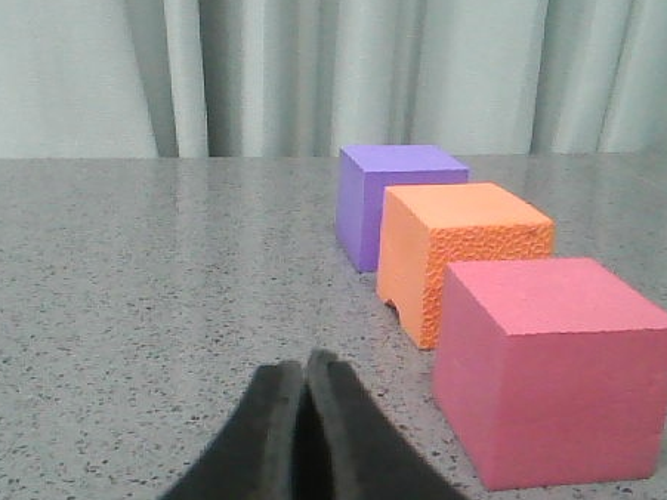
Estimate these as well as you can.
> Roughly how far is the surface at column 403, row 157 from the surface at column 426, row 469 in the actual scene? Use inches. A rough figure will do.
About 14 inches.
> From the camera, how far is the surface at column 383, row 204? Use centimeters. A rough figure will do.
About 37 centimeters.
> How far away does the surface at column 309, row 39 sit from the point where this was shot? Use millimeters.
About 664 millimeters.
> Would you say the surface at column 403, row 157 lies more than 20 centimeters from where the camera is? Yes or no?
Yes.
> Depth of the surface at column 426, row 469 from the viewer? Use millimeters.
About 85 millimeters.
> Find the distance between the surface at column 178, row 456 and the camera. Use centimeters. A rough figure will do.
About 25 centimeters.
